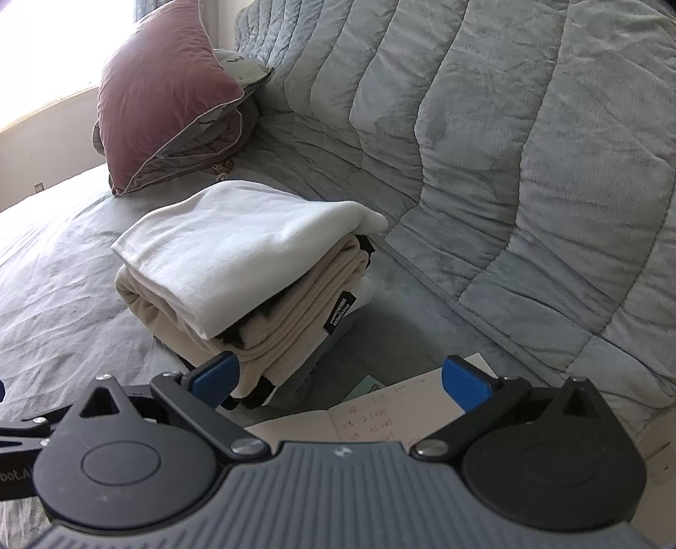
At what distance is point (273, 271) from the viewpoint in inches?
6.78

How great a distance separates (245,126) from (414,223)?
2.164ft

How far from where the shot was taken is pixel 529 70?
0.675 feet

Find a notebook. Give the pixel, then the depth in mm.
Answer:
(380,418), 238 mm

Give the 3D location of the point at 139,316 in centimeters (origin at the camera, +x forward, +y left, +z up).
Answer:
(24.1, 18.2, -3.2)

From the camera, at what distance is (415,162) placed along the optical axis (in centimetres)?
36.5

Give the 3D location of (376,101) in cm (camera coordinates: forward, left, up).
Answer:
(37.0, -4.7, 24.0)

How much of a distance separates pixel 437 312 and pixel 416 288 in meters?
0.04

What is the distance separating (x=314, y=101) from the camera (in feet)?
1.63

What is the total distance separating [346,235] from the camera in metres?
0.23

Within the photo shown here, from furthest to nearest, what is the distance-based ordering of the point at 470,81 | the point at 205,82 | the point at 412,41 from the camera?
the point at 205,82
the point at 412,41
the point at 470,81

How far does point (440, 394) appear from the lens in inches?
9.95

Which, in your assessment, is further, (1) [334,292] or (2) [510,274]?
(2) [510,274]

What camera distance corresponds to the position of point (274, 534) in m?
0.03

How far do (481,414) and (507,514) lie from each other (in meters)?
0.03

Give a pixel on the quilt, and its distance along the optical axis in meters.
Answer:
[528, 169], 0.229 meters

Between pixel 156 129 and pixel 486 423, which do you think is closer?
pixel 486 423

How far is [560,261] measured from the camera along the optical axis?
23.5 centimetres

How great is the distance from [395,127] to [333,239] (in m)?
0.23
